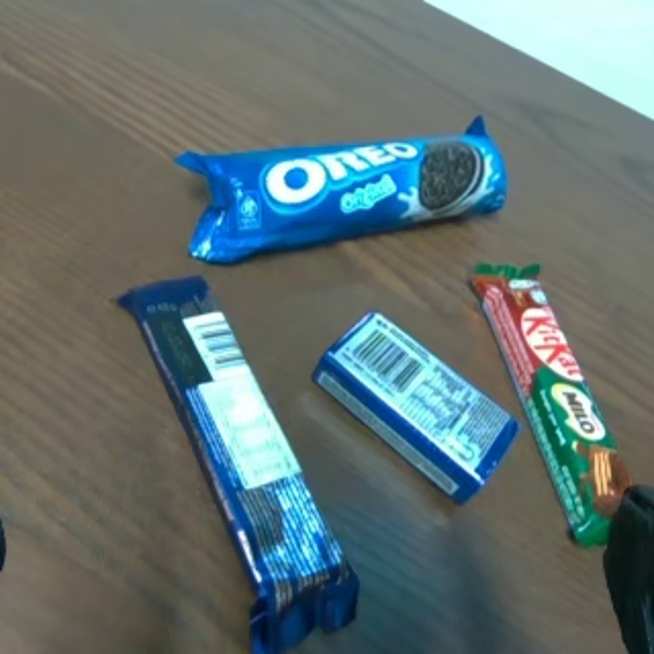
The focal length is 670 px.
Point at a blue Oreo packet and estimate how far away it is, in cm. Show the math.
Location: (309, 195)
Endpoints: (339, 144), (350, 235)
Span in pixels = √((350 - 339)² + (235 - 144)²) = 92 px
Actual span ≈ 4.4 cm
Depth = focal length · actual span / span in pixels = 670 · 4.4 / 92 = 32.0 cm
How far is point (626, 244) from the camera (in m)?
0.416
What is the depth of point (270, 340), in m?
0.283
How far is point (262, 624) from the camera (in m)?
0.201
